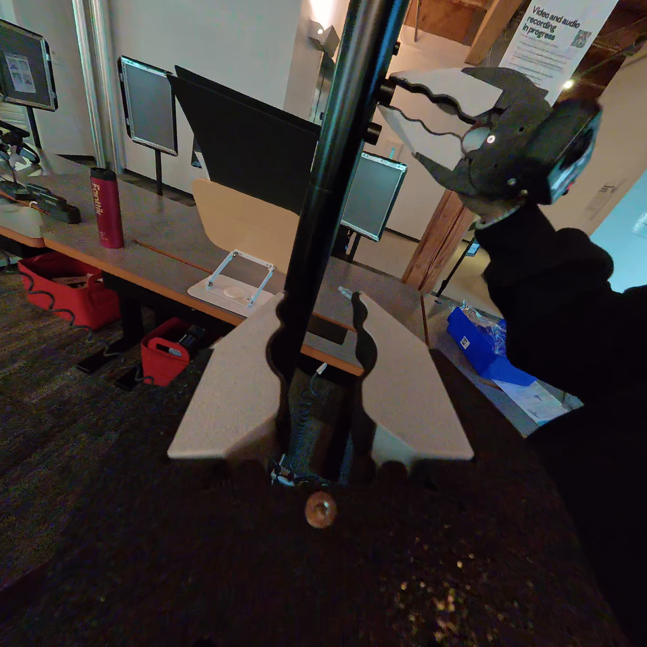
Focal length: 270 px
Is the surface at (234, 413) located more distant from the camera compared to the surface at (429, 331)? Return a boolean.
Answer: false
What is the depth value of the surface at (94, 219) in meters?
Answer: 1.018
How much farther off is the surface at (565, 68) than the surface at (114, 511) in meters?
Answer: 1.046
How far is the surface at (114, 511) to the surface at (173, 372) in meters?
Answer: 1.334
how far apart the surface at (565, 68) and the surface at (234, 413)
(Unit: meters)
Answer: 1.781
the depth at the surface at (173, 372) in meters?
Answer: 1.214
